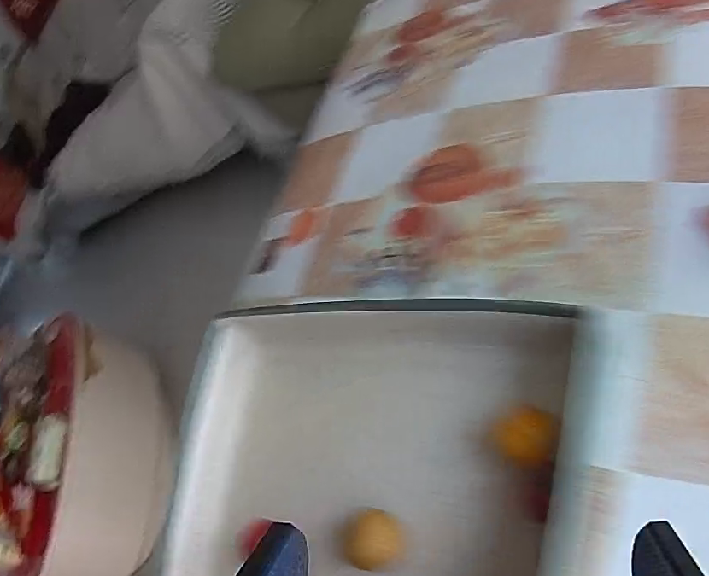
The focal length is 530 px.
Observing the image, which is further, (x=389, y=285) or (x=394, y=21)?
(x=394, y=21)

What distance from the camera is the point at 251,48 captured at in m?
0.880

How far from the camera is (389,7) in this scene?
0.426 m

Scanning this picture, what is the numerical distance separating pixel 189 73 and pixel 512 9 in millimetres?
969

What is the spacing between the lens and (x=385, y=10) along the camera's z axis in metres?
0.427

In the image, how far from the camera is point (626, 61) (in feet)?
0.797

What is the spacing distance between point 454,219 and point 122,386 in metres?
1.176

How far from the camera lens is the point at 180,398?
4.640 ft

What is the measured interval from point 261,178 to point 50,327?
784 mm

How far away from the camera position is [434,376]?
0.226 m

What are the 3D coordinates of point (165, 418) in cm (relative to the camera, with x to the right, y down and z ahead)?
(-51.4, 31.9, 130.8)

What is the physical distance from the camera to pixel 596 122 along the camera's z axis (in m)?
0.236

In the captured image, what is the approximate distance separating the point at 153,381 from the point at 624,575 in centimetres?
135.0

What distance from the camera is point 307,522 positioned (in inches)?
9.20

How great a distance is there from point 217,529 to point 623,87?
0.328 meters

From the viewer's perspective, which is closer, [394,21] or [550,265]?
[550,265]

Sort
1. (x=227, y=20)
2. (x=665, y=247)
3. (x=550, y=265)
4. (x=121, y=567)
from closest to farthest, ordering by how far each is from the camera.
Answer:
(x=665, y=247), (x=550, y=265), (x=227, y=20), (x=121, y=567)

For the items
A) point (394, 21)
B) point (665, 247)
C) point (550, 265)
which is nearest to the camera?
point (665, 247)

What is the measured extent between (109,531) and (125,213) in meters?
1.679

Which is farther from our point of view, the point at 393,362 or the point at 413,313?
the point at 393,362

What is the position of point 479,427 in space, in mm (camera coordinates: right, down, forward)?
(50, 56, 201)

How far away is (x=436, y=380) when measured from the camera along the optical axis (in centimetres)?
22.5

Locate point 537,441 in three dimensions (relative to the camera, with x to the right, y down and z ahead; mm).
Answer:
(67, 56, 178)
